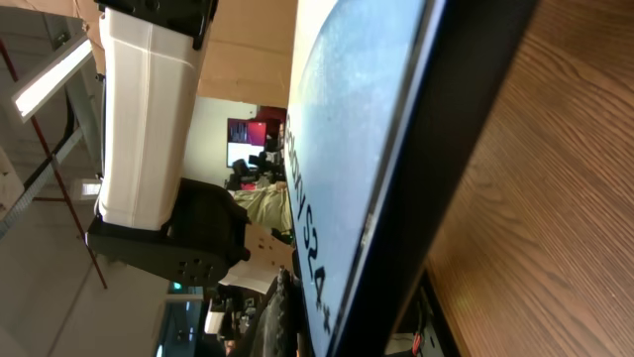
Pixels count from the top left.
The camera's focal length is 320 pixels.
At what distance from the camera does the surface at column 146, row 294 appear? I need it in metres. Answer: 3.92
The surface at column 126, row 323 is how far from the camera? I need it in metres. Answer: 3.60
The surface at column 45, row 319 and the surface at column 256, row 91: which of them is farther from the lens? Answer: surface at column 45, row 319
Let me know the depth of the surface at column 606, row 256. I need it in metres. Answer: 0.27
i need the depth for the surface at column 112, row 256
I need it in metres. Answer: 0.29
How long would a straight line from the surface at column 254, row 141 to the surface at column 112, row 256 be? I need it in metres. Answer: 2.99
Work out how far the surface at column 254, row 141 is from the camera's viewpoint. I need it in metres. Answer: 3.22
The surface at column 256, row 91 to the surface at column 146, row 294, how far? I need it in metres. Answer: 4.00
